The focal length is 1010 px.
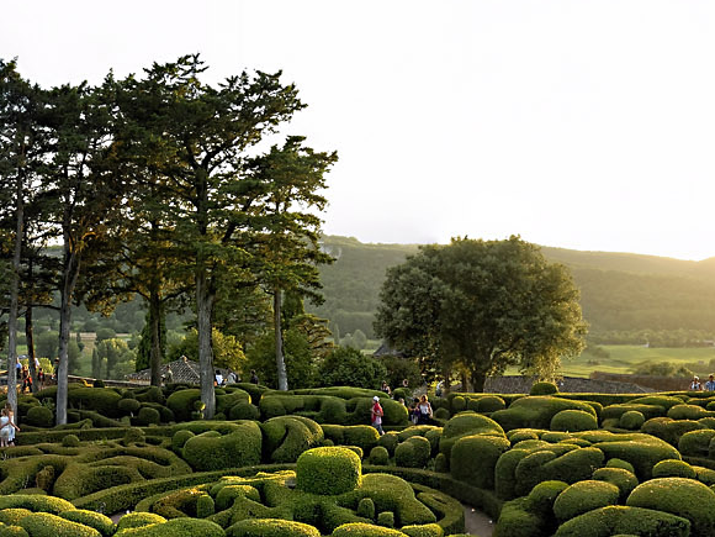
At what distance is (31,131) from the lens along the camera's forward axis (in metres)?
40.0

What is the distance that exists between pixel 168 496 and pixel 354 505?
4.93 metres

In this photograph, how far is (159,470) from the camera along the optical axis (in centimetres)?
3088

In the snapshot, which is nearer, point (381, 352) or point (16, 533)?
point (16, 533)

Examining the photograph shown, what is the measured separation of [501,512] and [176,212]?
796 inches

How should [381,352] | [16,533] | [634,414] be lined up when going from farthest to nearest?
[381,352] → [634,414] → [16,533]

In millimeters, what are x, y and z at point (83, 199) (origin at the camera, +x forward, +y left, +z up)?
(39751, 9798, 2565)

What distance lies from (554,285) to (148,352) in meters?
22.7

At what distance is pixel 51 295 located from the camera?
42961mm

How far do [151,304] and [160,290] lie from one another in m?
1.04

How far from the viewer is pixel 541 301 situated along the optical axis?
54316 millimetres

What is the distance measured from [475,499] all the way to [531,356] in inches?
1120

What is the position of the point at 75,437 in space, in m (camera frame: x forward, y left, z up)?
(34.92, 8.79, -5.44)

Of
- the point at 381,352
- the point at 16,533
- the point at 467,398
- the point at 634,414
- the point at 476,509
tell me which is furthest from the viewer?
the point at 381,352

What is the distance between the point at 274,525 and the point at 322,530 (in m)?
2.15

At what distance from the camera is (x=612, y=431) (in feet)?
103

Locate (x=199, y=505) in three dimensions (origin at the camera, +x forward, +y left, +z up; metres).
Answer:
(24.70, 3.52, -5.50)

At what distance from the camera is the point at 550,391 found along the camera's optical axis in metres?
40.8

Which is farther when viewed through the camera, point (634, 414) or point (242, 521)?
point (634, 414)

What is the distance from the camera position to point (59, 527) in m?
21.9

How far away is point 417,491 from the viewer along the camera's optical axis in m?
26.9

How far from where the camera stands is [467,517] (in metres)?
26.5
